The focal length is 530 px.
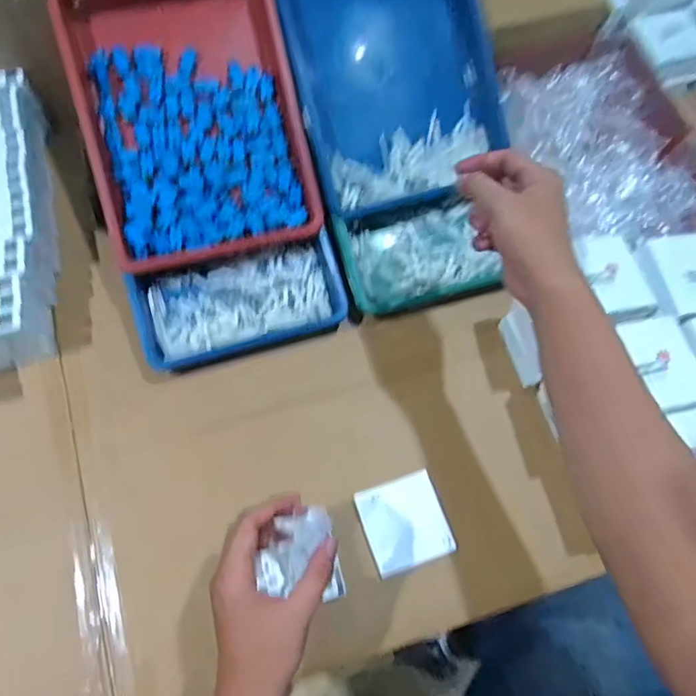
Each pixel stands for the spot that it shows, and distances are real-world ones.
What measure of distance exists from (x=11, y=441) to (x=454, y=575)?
0.505 meters

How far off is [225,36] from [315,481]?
0.528 meters

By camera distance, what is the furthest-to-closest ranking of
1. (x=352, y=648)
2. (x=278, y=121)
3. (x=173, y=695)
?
(x=278, y=121) → (x=352, y=648) → (x=173, y=695)

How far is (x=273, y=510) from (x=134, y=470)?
0.735ft

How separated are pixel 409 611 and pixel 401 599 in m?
0.013

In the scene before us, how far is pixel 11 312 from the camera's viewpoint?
536 millimetres

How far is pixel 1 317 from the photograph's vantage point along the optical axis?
53.0 centimetres

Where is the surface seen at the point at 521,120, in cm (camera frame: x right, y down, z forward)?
(23.3, -30.7, 74.9)

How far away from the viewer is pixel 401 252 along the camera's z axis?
676 millimetres

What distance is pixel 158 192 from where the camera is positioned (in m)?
0.603

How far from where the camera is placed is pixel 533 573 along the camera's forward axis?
56.5 centimetres

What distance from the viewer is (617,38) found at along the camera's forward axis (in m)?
0.792

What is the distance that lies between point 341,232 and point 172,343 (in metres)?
0.239

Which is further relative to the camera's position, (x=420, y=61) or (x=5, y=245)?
(x=420, y=61)

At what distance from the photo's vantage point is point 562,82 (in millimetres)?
778

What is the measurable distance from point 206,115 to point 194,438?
37.1 cm

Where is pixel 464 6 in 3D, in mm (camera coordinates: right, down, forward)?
(143, -426, 691)

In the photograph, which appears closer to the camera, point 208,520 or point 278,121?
point 208,520

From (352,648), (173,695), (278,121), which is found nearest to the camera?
(173,695)

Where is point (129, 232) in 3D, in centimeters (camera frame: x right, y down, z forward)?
(-24.5, -12.8, 58.6)

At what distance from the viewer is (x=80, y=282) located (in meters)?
0.644

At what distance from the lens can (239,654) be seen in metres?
0.381

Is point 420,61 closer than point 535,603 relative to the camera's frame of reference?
No
